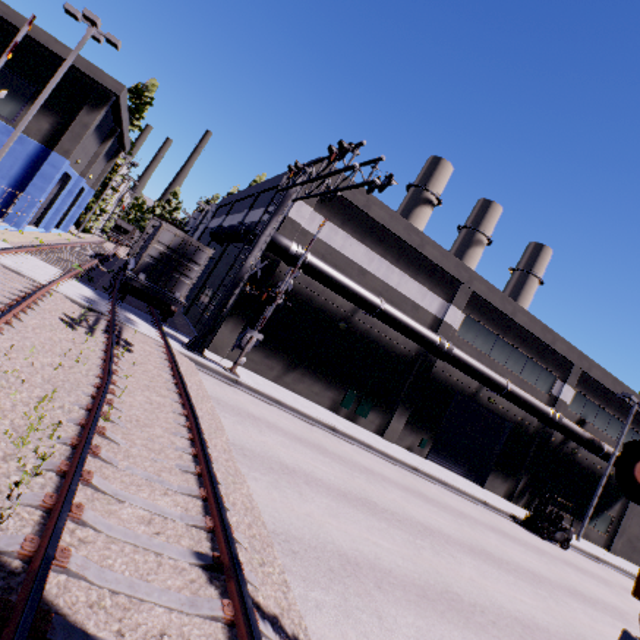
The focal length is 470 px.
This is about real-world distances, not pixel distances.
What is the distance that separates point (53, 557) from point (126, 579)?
92 centimetres

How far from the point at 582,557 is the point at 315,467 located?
21587 mm

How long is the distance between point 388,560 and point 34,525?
7.34 m

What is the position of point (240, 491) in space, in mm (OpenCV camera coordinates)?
(-1458, 3144, 9294)

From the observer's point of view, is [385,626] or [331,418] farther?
[331,418]

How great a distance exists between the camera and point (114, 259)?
47.5 meters

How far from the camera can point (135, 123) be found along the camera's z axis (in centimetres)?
5039

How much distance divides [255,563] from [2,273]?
1292cm

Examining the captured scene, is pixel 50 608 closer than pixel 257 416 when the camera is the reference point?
Yes

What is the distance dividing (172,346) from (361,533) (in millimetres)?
10495

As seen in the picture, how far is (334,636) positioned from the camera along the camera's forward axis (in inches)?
261

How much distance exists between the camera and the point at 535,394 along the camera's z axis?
30861mm

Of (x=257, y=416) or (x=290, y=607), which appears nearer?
(x=290, y=607)

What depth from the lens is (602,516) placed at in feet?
115

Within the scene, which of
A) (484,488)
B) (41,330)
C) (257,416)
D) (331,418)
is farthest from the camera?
(484,488)

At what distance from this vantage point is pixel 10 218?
90.6 ft

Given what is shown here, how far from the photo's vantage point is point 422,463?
2591cm

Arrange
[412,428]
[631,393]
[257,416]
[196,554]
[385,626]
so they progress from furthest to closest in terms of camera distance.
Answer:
[631,393] > [412,428] > [257,416] > [385,626] > [196,554]

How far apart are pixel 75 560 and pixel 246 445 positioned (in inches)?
302

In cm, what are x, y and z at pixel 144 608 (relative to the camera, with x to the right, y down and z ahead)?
(-166, 271, 490)

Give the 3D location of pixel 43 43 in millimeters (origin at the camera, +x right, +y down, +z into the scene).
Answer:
(-16055, -16133, 26042)

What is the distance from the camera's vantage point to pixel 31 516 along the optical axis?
522cm

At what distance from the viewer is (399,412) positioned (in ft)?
88.3
